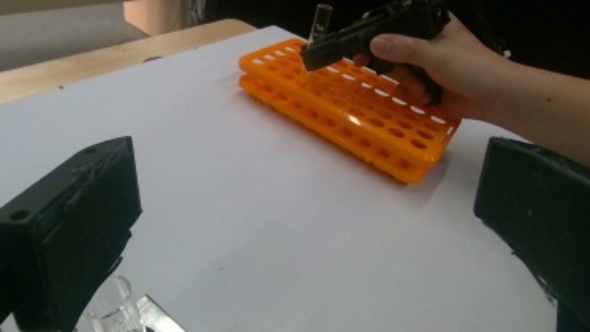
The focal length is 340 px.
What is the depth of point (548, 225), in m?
0.07
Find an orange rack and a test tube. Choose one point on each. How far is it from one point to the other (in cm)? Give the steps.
Orange rack: at (339, 98), depth: about 37.2 cm
Test tube: at (323, 13), depth: about 34.5 cm
Gap in the image plane: about 8.5 cm
Depth gap = 37.2 - 34.5 = 2.7 cm
Distance = sqrt(gap in the image plane^2 + depth gap^2) = sqrt(8.5^2 + 2.7^2) = 8.9 cm
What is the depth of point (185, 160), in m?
0.33
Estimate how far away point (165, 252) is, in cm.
24.9
